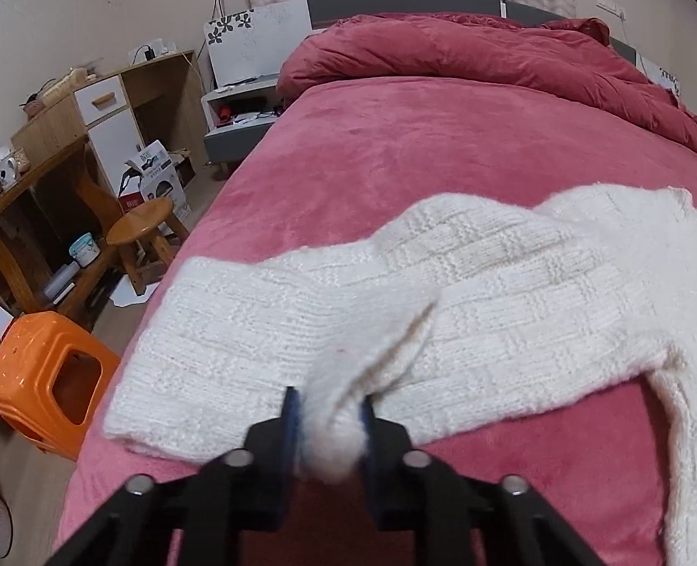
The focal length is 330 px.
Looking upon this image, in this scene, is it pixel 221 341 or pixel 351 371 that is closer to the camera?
pixel 351 371

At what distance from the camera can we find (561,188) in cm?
24.7

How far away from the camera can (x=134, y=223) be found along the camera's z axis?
822mm

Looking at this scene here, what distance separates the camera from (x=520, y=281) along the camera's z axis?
14.1cm

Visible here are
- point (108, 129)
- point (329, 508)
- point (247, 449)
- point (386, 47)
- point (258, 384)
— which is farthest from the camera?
point (108, 129)

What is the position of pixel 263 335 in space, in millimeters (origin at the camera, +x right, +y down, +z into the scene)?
(-38, 23, 140)

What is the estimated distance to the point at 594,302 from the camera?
4.94 inches

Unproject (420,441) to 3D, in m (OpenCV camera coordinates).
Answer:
(0.028, 0.059, 0.109)

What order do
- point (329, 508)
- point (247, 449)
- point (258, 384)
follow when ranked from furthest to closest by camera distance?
point (258, 384) > point (329, 508) > point (247, 449)

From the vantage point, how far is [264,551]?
0.283 feet

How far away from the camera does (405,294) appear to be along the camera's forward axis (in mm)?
145

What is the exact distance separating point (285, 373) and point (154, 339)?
2.77 inches

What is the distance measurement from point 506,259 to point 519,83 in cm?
86.3

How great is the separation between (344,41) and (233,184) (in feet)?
2.295

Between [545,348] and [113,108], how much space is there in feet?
4.531

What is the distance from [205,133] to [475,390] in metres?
1.883

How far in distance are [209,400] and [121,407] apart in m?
0.047

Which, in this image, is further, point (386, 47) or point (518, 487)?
point (386, 47)

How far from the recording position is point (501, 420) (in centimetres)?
11.7

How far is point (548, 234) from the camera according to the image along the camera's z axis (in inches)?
5.93

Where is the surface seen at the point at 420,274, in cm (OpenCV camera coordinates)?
(3.5, -0.4, 15.5)

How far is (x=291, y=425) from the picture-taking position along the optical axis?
0.302 feet
